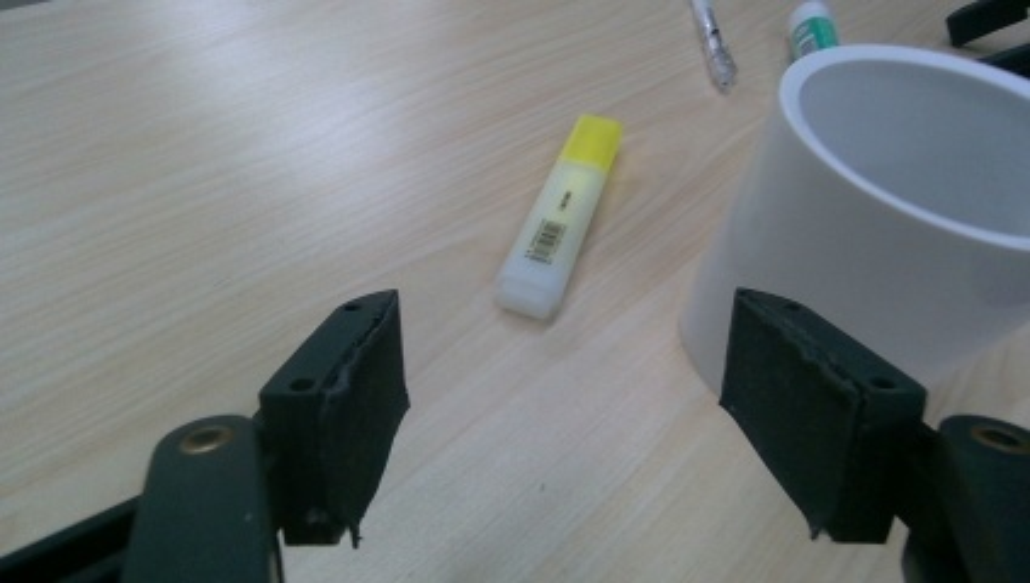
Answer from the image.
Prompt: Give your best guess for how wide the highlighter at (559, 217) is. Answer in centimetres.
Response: Just about 2.4 cm.

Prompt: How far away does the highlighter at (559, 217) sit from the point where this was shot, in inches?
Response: 8.7 in or so.

